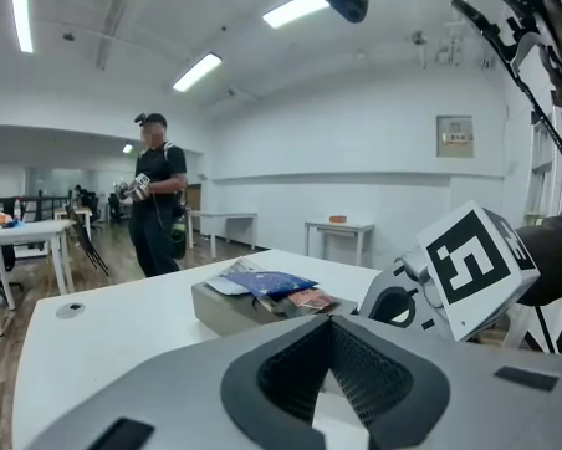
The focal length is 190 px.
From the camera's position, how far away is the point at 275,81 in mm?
2797

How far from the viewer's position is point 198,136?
4380 mm

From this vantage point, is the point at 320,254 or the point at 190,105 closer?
the point at 320,254

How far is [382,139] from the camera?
6.759ft

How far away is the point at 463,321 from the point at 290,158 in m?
3.086

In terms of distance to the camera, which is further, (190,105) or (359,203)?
(190,105)

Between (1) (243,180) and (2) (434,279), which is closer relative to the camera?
(2) (434,279)

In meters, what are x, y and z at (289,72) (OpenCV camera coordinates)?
(0.010, -2.422, 2.549)

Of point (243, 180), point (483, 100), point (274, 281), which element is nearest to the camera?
point (274, 281)

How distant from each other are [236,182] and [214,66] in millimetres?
2120

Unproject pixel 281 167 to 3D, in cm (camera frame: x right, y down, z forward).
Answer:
(-0.9, -95.4, 307.3)

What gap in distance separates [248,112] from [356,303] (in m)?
3.963

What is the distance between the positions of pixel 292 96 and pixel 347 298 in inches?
130.29

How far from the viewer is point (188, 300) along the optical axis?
408 millimetres

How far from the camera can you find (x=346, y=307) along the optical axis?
0.734 feet

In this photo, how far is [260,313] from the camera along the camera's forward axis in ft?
0.768

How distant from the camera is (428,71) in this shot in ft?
4.970

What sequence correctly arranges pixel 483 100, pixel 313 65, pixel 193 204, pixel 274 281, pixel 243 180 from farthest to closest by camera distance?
pixel 193 204, pixel 243 180, pixel 313 65, pixel 483 100, pixel 274 281

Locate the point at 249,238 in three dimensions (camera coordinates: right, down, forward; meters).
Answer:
(-0.634, 0.258, 3.825)

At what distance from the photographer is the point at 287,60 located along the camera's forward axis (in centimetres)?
235.3

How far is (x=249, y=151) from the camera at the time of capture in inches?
136.26

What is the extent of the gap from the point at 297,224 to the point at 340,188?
91.9 cm

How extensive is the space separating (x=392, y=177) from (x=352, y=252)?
3.989 feet
